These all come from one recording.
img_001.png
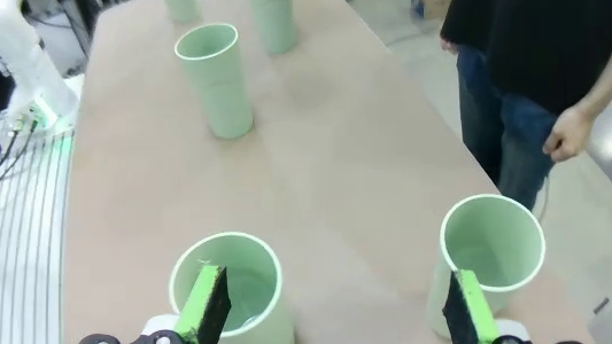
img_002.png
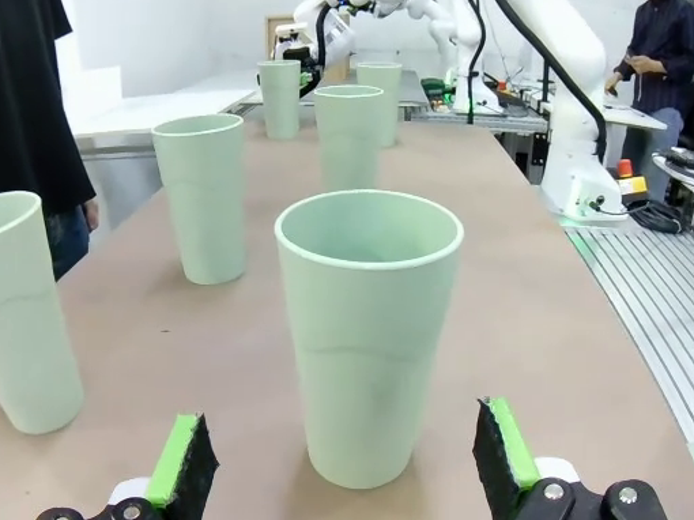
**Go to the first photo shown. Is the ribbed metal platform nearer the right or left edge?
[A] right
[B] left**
B

